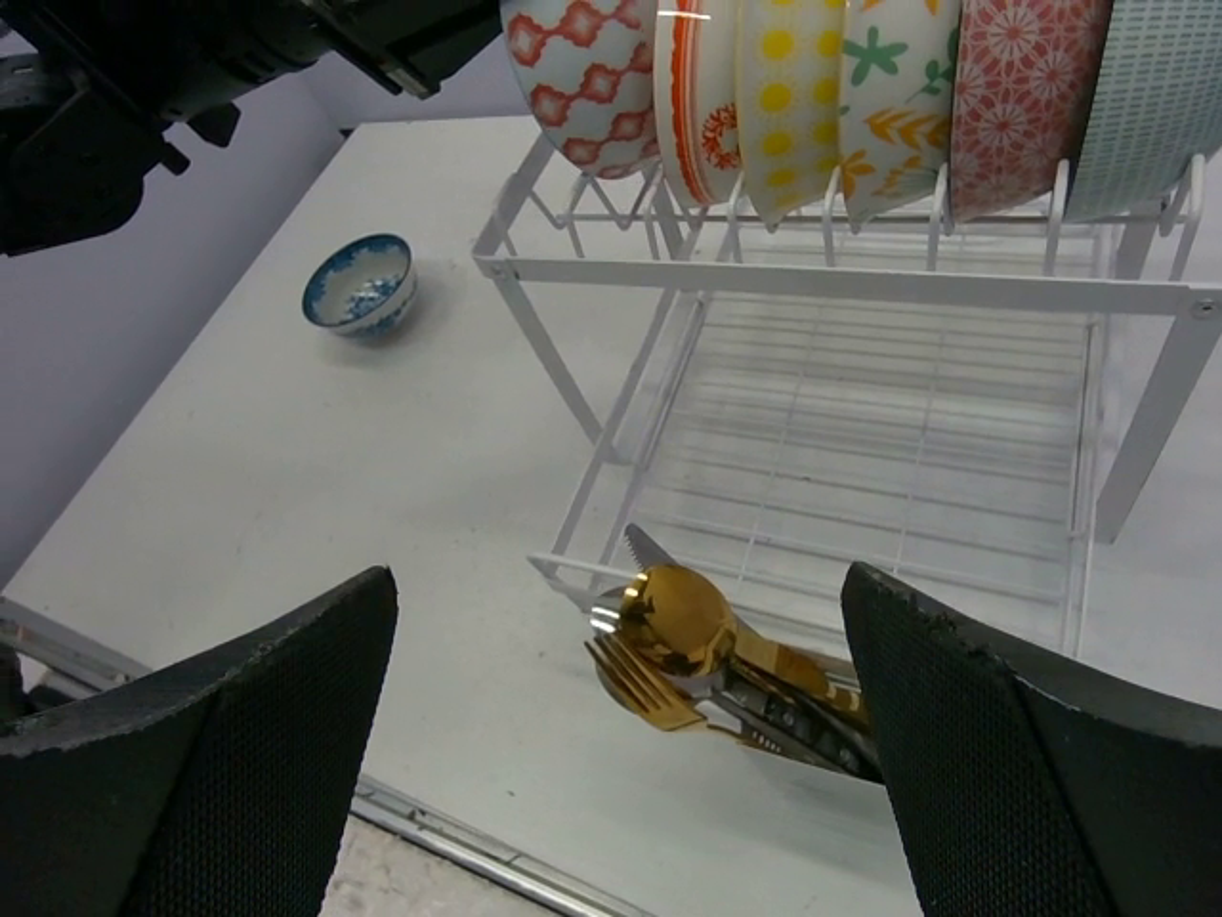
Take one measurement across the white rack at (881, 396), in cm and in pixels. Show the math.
Real size ≈ 29.1 cm
Edges: (560, 392), (1180, 410)
Size in the image = √((1180 - 560)² + (410 - 392)²) = 620 px
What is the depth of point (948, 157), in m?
0.243
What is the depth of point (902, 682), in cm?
11.5
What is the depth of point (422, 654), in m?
0.537
